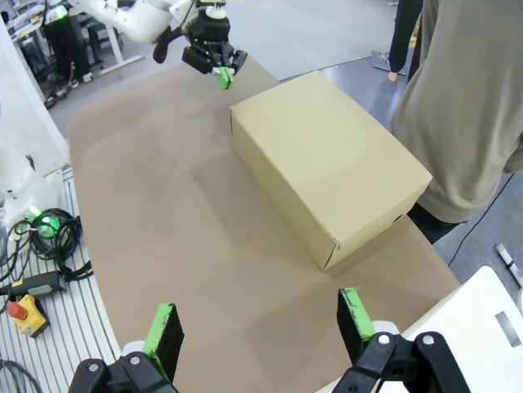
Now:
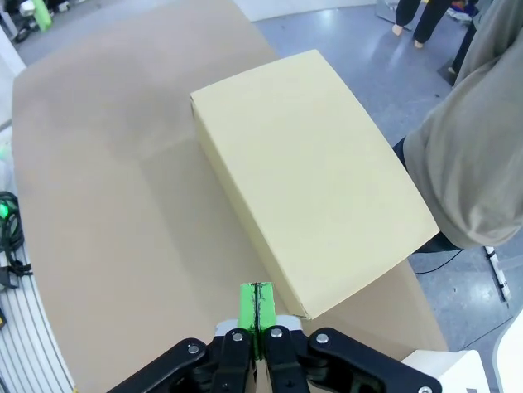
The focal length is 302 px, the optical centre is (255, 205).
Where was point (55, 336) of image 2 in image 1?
[110, 314]
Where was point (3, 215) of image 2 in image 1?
[56, 227]
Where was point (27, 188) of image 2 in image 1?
[88, 194]
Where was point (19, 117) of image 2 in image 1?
[76, 143]
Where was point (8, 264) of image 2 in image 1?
[57, 269]
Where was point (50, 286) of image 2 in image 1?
[109, 269]
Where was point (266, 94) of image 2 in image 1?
[295, 98]
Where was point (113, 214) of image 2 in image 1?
[174, 204]
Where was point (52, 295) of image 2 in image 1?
[111, 277]
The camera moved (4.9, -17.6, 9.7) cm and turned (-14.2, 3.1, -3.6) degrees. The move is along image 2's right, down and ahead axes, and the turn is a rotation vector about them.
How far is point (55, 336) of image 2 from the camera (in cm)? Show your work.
Match in image 1: (110, 314)
Lens distortion: too large to triangulate
Depth ≈ 42.5 cm
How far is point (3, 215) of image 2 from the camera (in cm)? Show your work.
Match in image 1: (56, 227)
Lens distortion: too large to triangulate
Depth ≈ 60.0 cm
